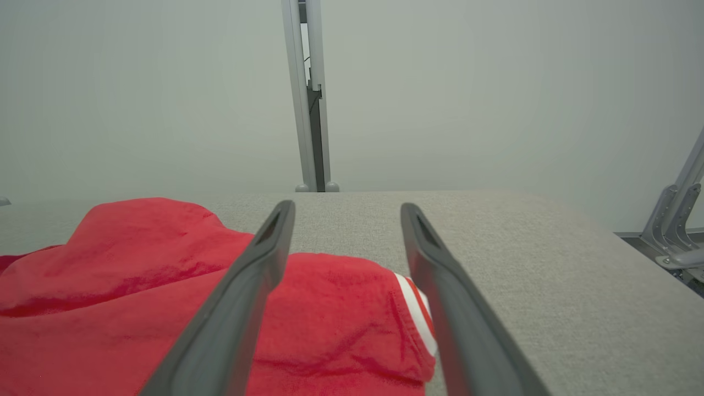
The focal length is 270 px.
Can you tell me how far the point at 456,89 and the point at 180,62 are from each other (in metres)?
0.65

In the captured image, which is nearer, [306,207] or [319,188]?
[306,207]

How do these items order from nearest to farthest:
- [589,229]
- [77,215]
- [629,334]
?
[629,334]
[589,229]
[77,215]

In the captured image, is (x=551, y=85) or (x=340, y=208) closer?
(x=340, y=208)

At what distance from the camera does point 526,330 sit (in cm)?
20.2

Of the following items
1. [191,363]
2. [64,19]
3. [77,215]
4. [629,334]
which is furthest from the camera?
[64,19]

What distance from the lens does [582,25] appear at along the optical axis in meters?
0.55

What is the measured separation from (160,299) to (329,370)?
0.14 meters

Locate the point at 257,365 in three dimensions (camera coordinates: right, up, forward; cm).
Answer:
(-5.9, -10.9, 17.0)

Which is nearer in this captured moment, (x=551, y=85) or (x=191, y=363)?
(x=191, y=363)

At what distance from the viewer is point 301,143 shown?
2.312 ft

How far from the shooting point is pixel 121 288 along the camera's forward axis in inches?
8.46

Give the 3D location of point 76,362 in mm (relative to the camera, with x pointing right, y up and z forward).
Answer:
(-185, -114, 171)

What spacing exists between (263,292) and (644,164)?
3.304 ft

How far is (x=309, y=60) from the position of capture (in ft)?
2.06

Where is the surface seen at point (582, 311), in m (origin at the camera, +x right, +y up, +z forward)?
(0.193, -0.097, 0.216)

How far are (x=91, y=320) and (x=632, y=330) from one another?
41.3cm

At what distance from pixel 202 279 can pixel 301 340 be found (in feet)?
0.35

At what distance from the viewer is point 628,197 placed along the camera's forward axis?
719 mm

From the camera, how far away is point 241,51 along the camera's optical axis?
0.61m

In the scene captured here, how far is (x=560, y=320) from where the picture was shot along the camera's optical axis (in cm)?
20.9

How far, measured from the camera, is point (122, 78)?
0.63 meters

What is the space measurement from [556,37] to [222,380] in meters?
0.80
